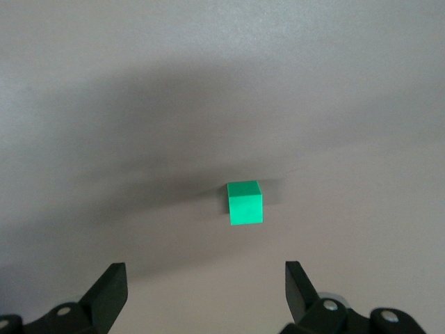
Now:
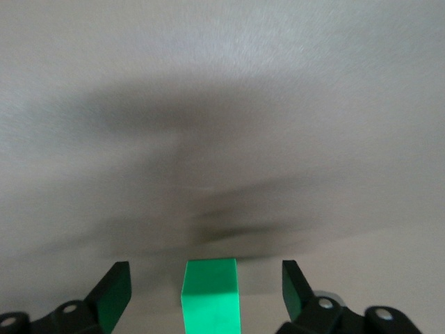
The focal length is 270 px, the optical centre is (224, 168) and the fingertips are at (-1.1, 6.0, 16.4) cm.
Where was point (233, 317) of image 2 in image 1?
[258, 210]
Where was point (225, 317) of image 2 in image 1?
[254, 210]
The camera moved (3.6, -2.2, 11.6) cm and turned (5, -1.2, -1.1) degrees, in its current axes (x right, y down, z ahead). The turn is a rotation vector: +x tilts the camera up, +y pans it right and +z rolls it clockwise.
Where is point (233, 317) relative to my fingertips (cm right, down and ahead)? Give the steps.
Match in image 1: (258, 210)
Lens distortion: small
Corrected for the turn = (258, 210) rotated by (-5, 1.2, 1.1) degrees = (263, 235)
Disparity in y = 235 - 317 = -82 px
Pixels from centre = 235 - 168 = 67 px
Depth = (focal length * move down - pixels from centre * move ahead) / disparity = (270 * (-2.2) - 67 * 11.6) / (-82) = (-594 - 777.2) / (-82) = -1371.2 / (-82) = 16.7 cm
Right of the camera = (x - centre x) * depth / focal length = (233 - 224) * 16.7 / 270 = 0.6 cm
Down from the camera = (y - centre y) * depth / focal length = (317 - 168) * 16.7 / 270 = 9.2 cm
Offset = (right, down, depth) - fingertips = (0.6, 9.2, 16.7) - (-1.1, 6.0, 16.4) = (1.7, 3.2, 0.3) cm
Between the fingers? no
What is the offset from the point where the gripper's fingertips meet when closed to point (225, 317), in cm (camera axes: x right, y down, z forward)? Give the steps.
Match in image 1: (254, 210)
Lens distortion: small
Corrected for the turn = (254, 210) rotated by (-5, 1.2, 1.1) degrees = (259, 235)
Disparity in y = 235 - 317 = -82 px
Pixels from centre = 235 - 168 = 67 px
Depth = (focal length * move down - pixels from centre * move ahead) / disparity = (270 * (-2.2) - 67 * 11.6) / (-82) = (-594 - 777.2) / (-82) = -1371.2 / (-82) = 16.7 cm
Right of the camera = (x - centre x) * depth / focal length = (225 - 224) * 16.7 / 270 = 0.1 cm
Down from the camera = (y - centre y) * depth / focal length = (317 - 168) * 16.7 / 270 = 9.2 cm
Offset = (right, down, depth) - fingertips = (0.1, 9.2, 16.7) - (-1.1, 6.0, 16.4) = (1.2, 3.2, 0.3) cm
Between the fingers? no
